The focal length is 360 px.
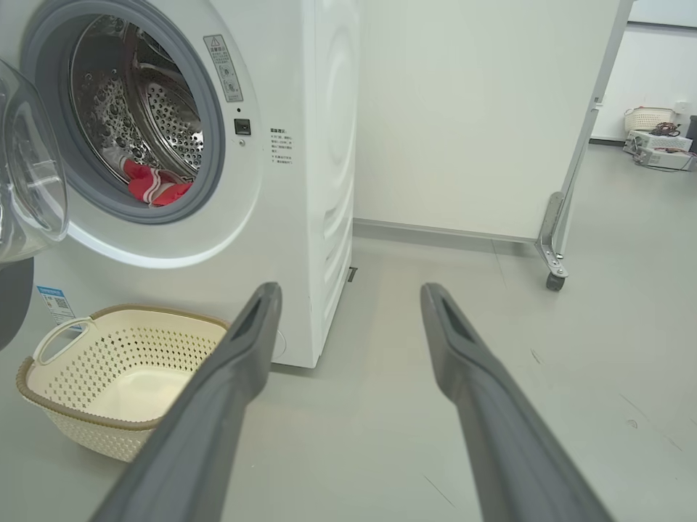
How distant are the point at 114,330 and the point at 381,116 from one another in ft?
2.750

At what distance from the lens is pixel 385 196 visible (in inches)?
45.19

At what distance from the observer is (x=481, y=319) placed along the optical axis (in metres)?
0.912

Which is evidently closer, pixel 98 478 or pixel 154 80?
pixel 98 478

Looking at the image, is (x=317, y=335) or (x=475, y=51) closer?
(x=317, y=335)

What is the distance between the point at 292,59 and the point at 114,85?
442 mm

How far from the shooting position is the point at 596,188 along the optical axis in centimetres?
190.9

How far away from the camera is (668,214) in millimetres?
1641

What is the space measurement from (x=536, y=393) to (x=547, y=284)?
444 mm

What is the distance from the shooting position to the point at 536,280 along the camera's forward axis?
3.602ft

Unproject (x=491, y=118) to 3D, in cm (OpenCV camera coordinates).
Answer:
(38.0, -37.7, 99.5)

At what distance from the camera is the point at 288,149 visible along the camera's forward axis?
487 millimetres

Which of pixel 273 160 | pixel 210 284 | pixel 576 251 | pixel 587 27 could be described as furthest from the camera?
pixel 576 251

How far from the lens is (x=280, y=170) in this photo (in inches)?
19.78

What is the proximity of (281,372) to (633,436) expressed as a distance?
0.666 m

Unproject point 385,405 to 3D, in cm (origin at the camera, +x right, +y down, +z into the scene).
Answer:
(7.1, 27.3, 66.4)

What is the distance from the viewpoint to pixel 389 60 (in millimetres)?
963

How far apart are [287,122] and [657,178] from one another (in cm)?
255.1

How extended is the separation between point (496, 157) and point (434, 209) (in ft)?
0.730

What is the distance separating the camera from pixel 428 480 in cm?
54.3

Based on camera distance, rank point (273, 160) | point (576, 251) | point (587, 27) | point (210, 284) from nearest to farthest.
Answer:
point (273, 160)
point (210, 284)
point (587, 27)
point (576, 251)

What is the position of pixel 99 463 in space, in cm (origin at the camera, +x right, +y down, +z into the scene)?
(-39.5, 32.2, 53.1)
